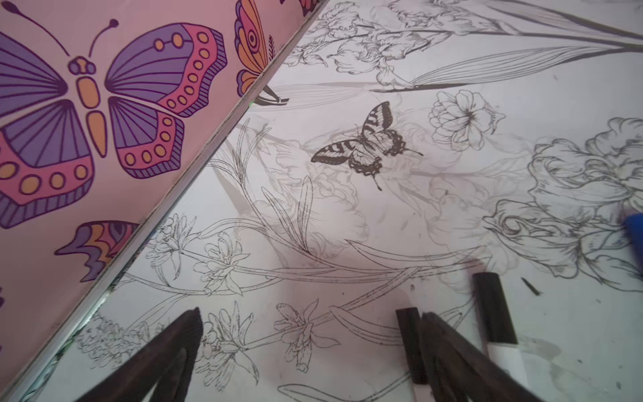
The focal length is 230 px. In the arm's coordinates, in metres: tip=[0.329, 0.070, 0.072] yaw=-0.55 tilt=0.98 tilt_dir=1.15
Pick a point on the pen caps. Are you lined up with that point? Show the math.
Pen caps: at (494, 310)
Where the gripper would land if it went straight down: (324, 327)
Offset right in the image ~ 0.097 m
Offset up in the image ~ 0.007 m
Image right, in the arm's axes = (cos(yaw), sin(yaw)) = (cos(-0.55), sin(-0.55)) = (0.853, -0.523)
Image up, in the arm's axes = (-sin(yaw), cos(yaw)) = (0.523, 0.853)
Move = offset right * image right + offset up * image up = 0.097 * (0.853, -0.523) + 0.007 * (0.523, 0.853) = (0.086, -0.045) m
Goal = tip + move = (0.329, 0.070) + (0.086, -0.045) = (0.415, 0.025) m
Distance to move = sqrt(0.086**2 + (-0.045)**2) = 0.097 m
Lined up (within 0.02 m)? 0.097 >= 0.02, so no
